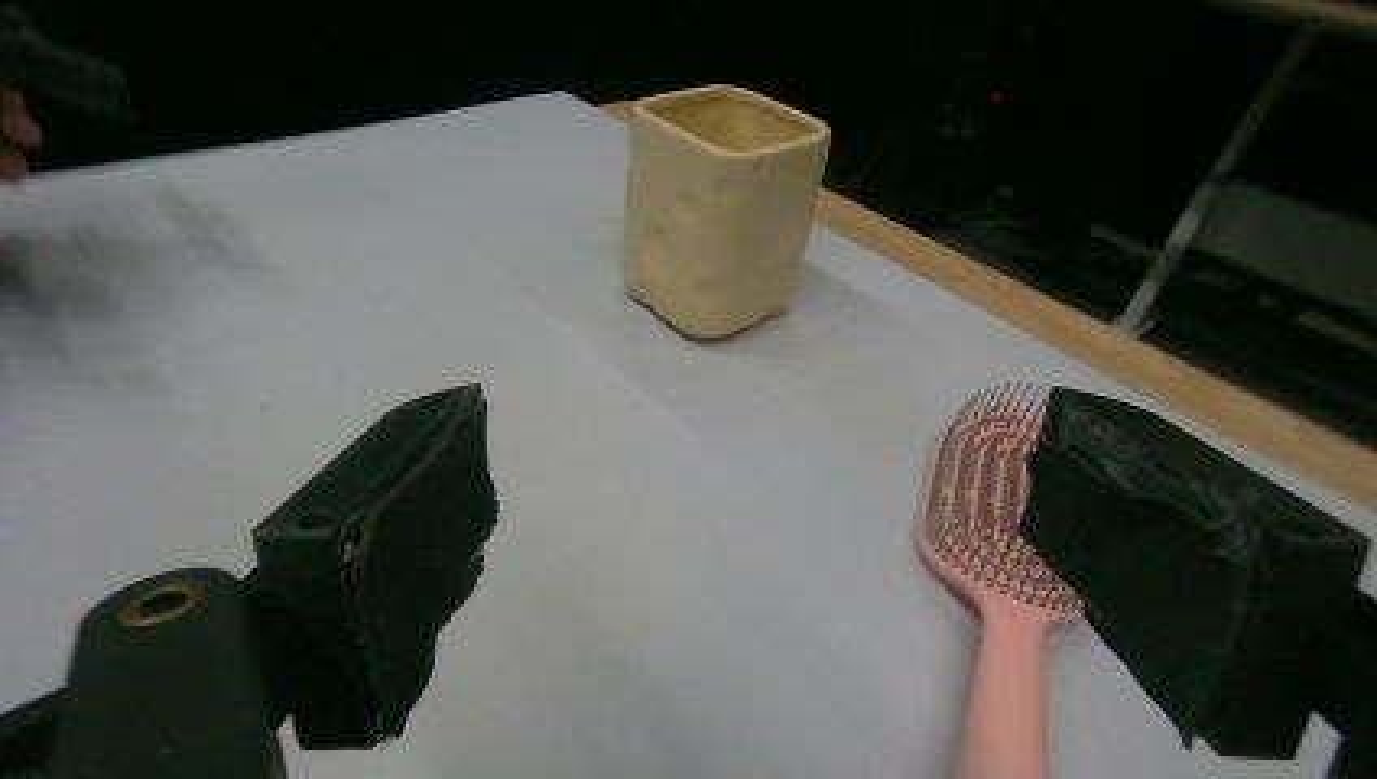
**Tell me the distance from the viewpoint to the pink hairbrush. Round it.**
Approximately 0.28 m.

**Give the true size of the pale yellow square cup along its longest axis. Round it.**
Approximately 0.14 m.

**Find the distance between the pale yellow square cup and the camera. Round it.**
Approximately 0.33 m.

